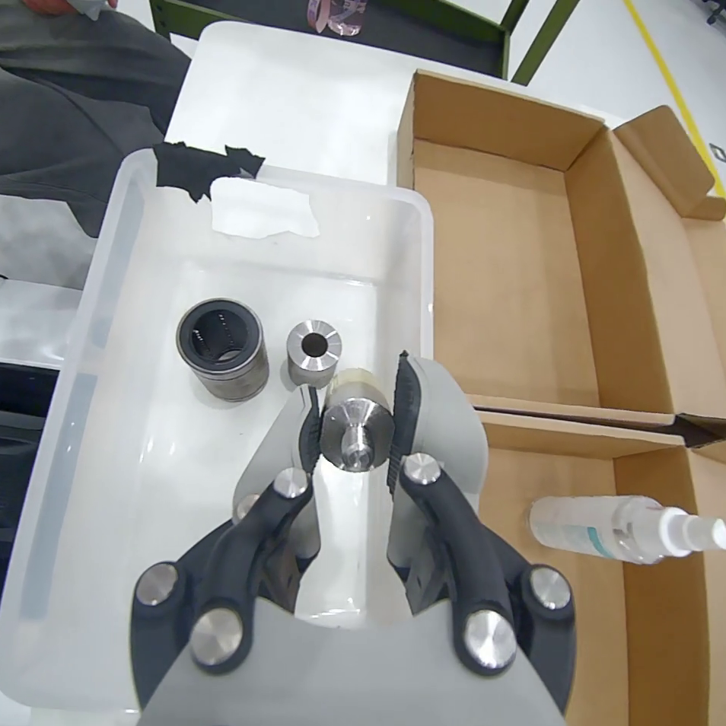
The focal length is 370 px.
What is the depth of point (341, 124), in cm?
38.2
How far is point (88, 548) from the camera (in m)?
0.231
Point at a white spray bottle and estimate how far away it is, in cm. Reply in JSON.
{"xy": [616, 529], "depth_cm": 21.2}
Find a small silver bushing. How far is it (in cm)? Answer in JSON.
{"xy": [313, 353], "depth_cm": 26.7}
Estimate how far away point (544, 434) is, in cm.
26.0
